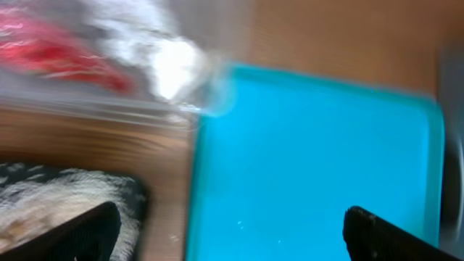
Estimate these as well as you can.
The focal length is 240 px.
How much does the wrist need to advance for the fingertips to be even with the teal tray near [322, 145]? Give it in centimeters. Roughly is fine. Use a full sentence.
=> The approach-axis offset between the TCP and the teal tray near [322, 145] is 22cm.
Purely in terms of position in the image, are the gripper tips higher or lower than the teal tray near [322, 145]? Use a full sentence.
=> The gripper tips are lower in the image.
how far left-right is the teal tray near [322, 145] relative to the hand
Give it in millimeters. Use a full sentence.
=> Lining my fingers up with the teal tray near [322, 145] takes a sideways move of 129mm right.
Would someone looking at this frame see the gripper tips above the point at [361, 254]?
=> Yes.
